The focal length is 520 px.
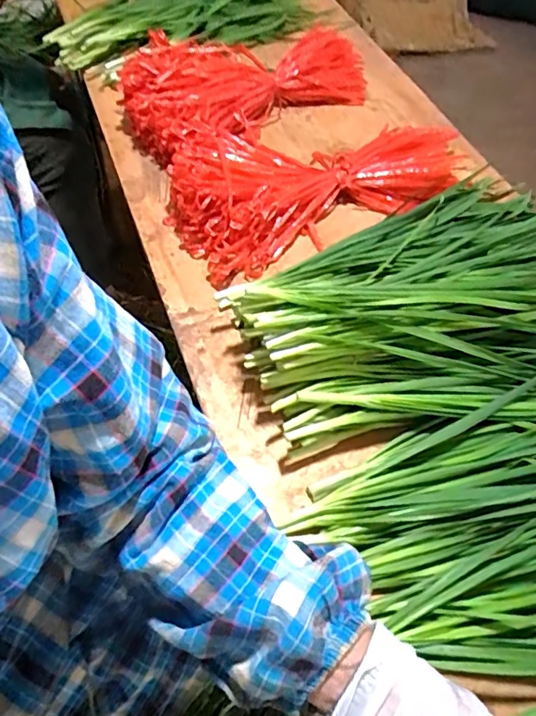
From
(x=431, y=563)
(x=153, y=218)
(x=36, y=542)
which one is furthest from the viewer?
(x=153, y=218)

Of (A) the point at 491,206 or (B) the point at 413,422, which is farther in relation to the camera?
(A) the point at 491,206

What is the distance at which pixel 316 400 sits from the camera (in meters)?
0.415

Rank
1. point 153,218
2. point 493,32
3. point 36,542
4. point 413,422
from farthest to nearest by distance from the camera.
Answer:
point 493,32, point 153,218, point 413,422, point 36,542

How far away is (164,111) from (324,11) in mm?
389

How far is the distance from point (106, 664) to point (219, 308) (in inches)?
13.81

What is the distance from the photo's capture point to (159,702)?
50.0 centimetres

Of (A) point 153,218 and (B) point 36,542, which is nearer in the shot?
(B) point 36,542

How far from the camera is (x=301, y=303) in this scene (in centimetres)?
41.9

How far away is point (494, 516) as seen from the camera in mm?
401

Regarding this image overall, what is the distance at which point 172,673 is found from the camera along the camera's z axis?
503 millimetres

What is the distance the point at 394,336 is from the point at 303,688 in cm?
25.4

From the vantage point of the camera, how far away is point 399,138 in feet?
2.061

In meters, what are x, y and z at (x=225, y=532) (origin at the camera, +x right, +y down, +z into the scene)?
(-0.026, 0.105, 0.314)

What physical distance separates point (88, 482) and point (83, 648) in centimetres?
31.7

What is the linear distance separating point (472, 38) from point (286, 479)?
2.118 metres

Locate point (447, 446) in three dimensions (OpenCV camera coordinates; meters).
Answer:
(0.150, 0.074, 0.434)

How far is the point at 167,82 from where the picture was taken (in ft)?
1.968

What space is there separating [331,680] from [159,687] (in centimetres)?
28.7

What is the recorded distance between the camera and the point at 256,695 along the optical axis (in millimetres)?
290

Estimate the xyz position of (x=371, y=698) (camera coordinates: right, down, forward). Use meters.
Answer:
(0.056, 0.186, 0.284)

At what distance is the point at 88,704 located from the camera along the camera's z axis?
51.3 centimetres

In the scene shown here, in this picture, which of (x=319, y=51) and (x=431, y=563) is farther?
(x=319, y=51)
